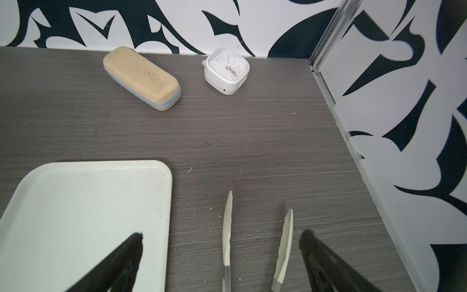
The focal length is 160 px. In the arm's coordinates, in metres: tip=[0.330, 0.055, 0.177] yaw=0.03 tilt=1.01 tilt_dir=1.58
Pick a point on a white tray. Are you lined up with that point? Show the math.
White tray: pixel (75, 202)
Spot straight below the gripper: (217, 248)
Gap right in the image ≈ -0.213 m
Gap up in the image ≈ 0.058 m
Image right, in the arm's axes = (cos(yaw), sin(yaw)) = (cos(0.03), sin(0.03)) = (1.000, 0.030)
Image up, in the arm's axes = (-sin(yaw), cos(yaw)) = (-0.030, 1.000)
Move = gap right · image right + gap up · image up = -0.213 · (1.000, 0.030) + 0.058 · (-0.030, 1.000) = (-0.215, 0.052) m
New position = tip + move = (0.330, 0.055) + (-0.215, 0.052) = (0.115, 0.107) m
Distance to move = √((-0.215)² + 0.052²) = 0.221 m
Lined up (within 0.02 m)? 0.221 ≥ 0.02, so no
